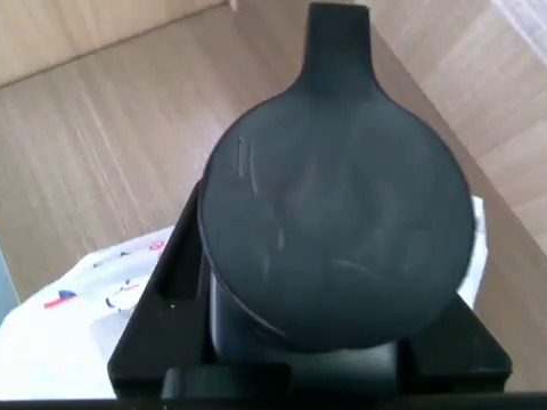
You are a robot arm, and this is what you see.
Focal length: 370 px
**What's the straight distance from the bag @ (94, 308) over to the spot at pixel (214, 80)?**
28.8 cm.

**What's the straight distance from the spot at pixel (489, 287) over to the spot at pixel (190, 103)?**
35.8 cm.

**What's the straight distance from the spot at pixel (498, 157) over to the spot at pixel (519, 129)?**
4.0 cm.

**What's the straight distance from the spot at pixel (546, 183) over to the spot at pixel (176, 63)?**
39.1 cm.

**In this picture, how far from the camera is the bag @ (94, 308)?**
20.4 cm.

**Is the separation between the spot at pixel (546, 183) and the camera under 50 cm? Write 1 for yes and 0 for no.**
1

